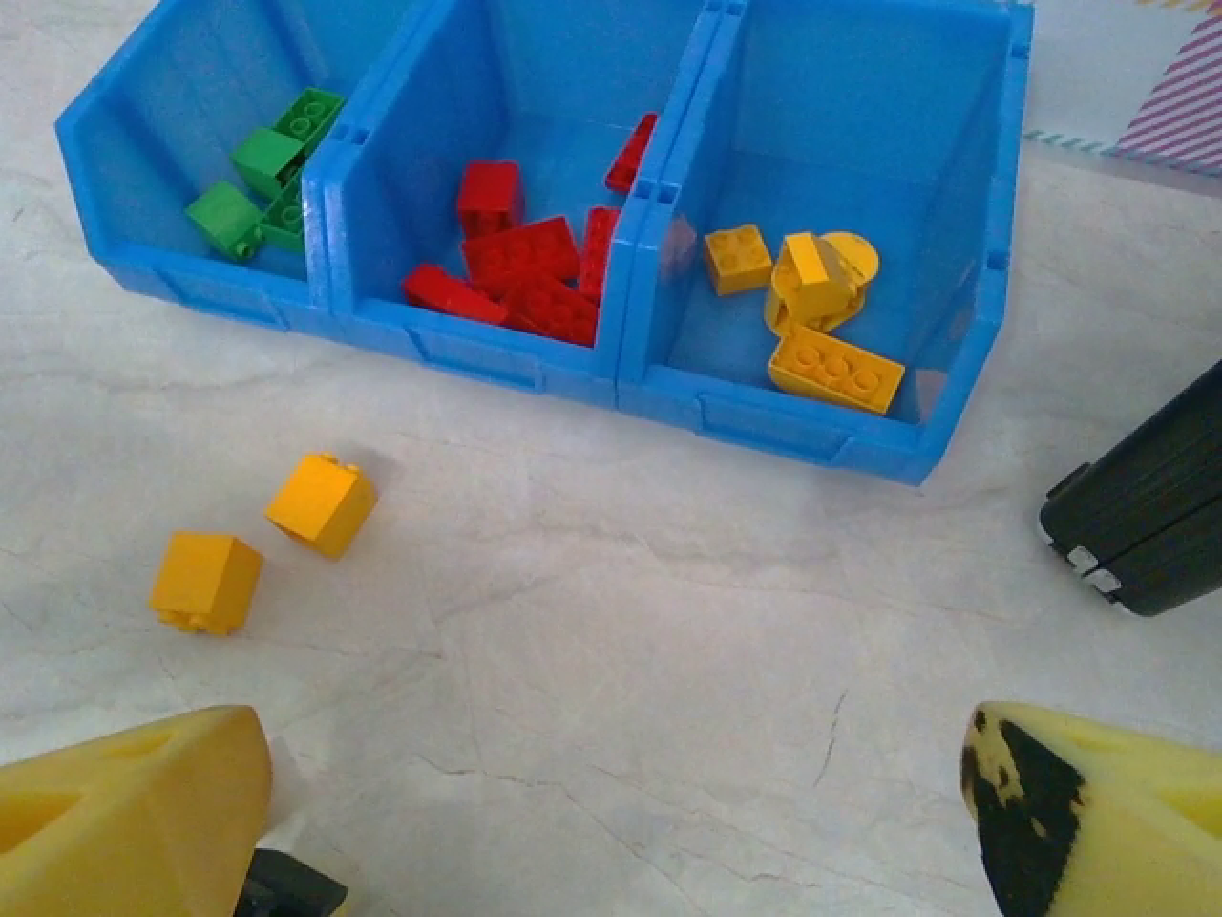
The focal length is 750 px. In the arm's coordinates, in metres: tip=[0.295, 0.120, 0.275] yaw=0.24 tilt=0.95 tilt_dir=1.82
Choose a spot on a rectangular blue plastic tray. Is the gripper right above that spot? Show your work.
Rectangular blue plastic tray: at (802, 430)
Going straight down, the gripper lands at: (622, 825)
Offset right in the image ≈ 0.088 m
Offset up in the image ≈ 0.165 m
Image right, in the arm's axes = (cos(yaw), sin(yaw)) = (cos(0.24), sin(0.24)) = (0.971, 0.238)
Image up, in the arm's axes = (-sin(yaw), cos(yaw)) = (-0.238, 0.971)
Move = offset right · image right + offset up · image up = 0.088 · (0.971, 0.238) + 0.165 · (-0.238, 0.971) = (0.046, 0.181) m
Goal = tip + move = (0.295, 0.120) + (0.046, 0.181) = (0.341, 0.301) m
Length of the move = √(0.046² + 0.181²) = 0.187 m
Lined up (within 0.02 m)? 0.187 ≥ 0.02, so no
